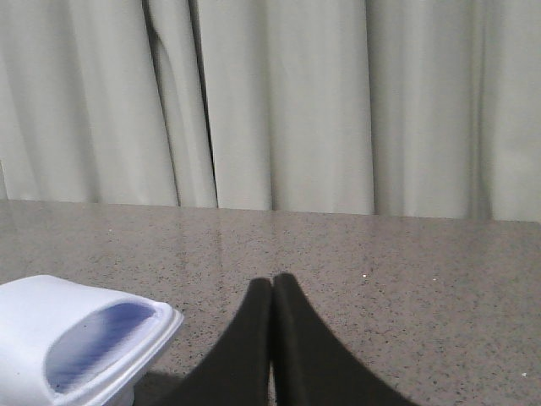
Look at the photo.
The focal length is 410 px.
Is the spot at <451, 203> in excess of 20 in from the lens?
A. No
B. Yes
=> B
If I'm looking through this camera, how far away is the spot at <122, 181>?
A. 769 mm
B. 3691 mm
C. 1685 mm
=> A
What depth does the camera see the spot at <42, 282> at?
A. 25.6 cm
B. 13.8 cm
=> A
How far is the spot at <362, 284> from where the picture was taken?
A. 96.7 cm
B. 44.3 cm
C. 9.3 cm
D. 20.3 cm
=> B
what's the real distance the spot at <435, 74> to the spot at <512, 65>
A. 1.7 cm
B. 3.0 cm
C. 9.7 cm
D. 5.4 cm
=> C
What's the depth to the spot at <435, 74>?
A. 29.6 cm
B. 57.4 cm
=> B
